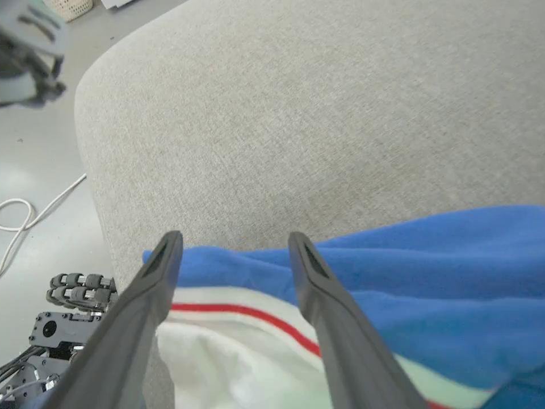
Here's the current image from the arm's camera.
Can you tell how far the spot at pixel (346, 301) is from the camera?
I'd estimate 8.0 cm.

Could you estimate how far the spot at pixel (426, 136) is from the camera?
It's roughly 19.6 cm from the lens.

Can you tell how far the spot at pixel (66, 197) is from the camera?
80.4 cm, roughly.

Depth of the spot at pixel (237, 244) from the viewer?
Maybe 18.5 cm.

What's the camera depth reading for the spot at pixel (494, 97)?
Around 20.7 cm.

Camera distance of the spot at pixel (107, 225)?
Looks like 23.1 cm.

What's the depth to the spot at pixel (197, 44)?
It's about 30.6 cm away.

